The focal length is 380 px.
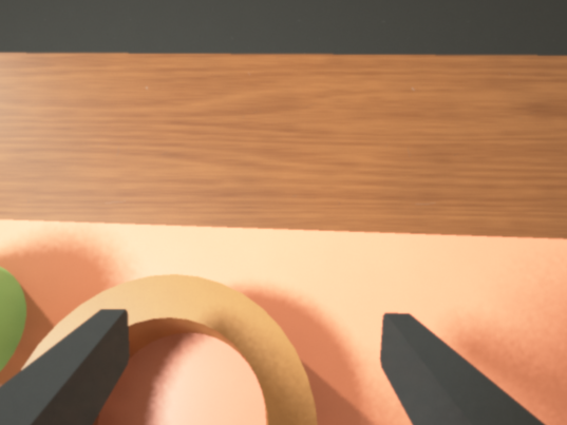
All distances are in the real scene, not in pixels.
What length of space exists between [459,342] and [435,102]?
151mm

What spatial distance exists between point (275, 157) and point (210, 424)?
146 millimetres

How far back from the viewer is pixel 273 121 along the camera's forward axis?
0.804ft

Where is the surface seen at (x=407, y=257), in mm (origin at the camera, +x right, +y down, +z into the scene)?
(66, 24, 212)

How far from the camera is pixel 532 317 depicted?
0.667ft

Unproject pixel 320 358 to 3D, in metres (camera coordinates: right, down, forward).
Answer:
(0.018, 0.070, 0.188)

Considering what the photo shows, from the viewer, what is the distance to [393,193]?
0.229m

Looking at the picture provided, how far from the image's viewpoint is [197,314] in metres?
0.146

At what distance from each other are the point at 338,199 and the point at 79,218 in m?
0.148

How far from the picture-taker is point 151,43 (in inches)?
51.37

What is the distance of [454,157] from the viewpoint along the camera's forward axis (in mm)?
242

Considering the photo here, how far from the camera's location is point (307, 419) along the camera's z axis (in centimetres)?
13.4

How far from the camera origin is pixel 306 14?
1405 mm

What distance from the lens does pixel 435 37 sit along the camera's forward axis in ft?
4.554

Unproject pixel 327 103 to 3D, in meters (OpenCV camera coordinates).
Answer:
(0.029, -0.072, 0.253)
